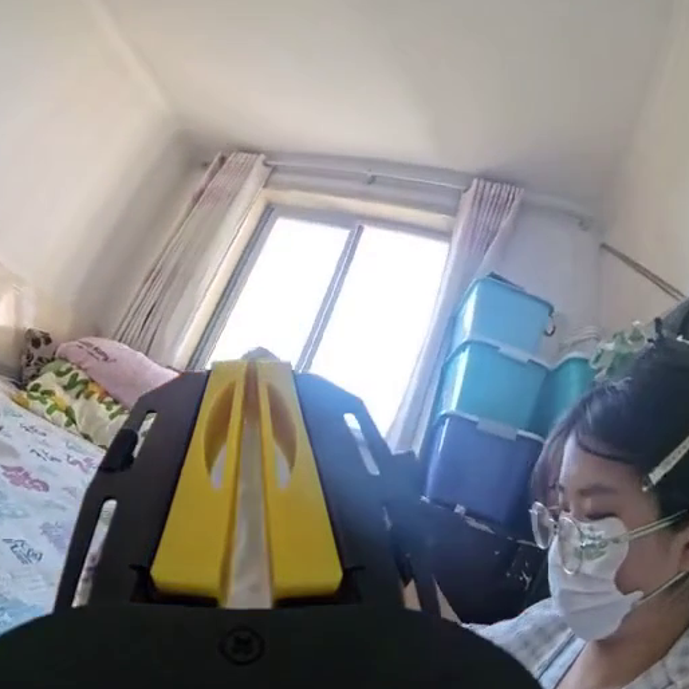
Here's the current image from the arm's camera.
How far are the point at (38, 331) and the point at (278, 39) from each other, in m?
2.29 meters
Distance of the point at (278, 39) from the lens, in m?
1.76 meters
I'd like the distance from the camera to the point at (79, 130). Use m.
1.82 meters
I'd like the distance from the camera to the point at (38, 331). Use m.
1.77 meters
